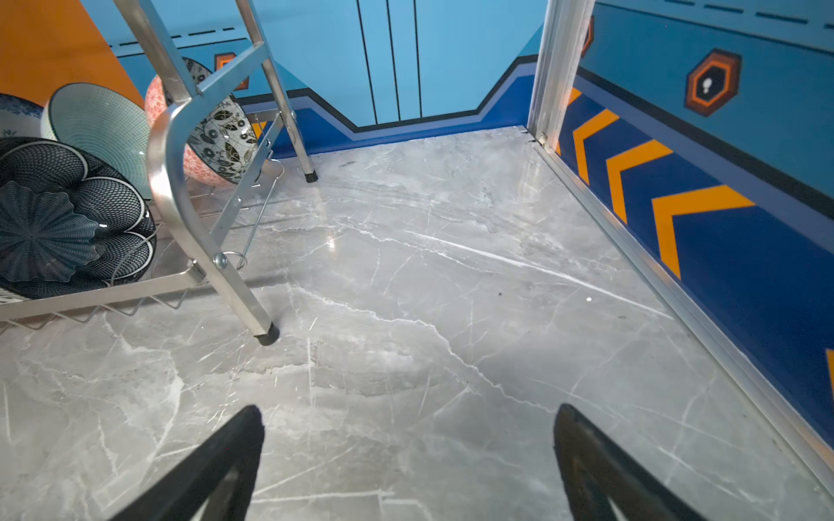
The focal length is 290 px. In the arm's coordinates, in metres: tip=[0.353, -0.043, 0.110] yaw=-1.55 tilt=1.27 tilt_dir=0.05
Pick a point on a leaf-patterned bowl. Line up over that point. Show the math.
Leaf-patterned bowl: at (216, 135)
Where the gripper would land: (426, 489)
Error right in the picture ≈ -0.225 m
Error up in the picture ≈ 0.295 m
Picture right, in the arm's axes = (cos(yaw), sin(yaw)) = (cos(-1.55), sin(-1.55)) = (0.021, -1.000)
Picture up, in the arm's axes = (-sin(yaw), cos(yaw)) = (1.000, 0.021)
Move = error right × picture right + error up × picture up = -0.225 × (0.021, -1.000) + 0.295 × (1.000, 0.021) = (0.290, 0.231) m
New position = tip + move = (0.353, -0.043) + (0.290, 0.231) = (0.643, 0.188) m
Distance to move = √(0.290² + 0.231²) = 0.371 m
Already lined up (within 0.02 m)? 0.371 ≥ 0.02, so no
